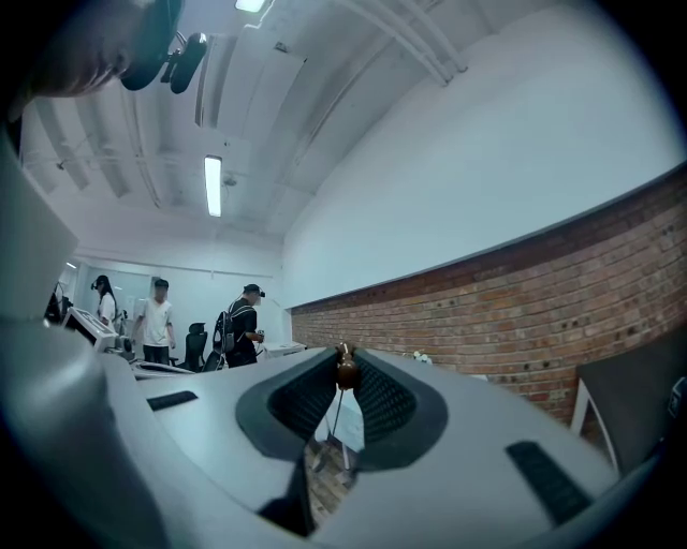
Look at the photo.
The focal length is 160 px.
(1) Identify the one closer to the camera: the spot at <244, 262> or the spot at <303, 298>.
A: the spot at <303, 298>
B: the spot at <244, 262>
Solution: A
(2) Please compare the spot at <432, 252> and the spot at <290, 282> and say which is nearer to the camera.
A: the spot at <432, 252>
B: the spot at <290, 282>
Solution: A
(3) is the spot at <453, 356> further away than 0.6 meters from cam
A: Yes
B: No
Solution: A
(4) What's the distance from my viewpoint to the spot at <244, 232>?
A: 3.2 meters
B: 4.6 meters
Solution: A
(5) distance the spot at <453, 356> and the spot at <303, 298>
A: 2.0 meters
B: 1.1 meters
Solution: A
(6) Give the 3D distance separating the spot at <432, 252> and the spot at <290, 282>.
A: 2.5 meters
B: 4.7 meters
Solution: A
